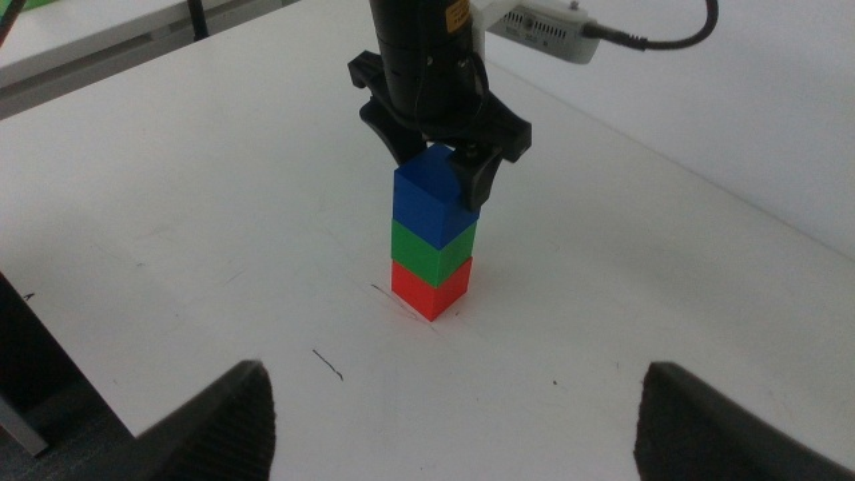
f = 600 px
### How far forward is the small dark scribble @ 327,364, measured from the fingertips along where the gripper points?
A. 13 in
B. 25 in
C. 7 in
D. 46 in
A

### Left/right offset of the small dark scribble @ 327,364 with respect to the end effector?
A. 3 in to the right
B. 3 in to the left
B

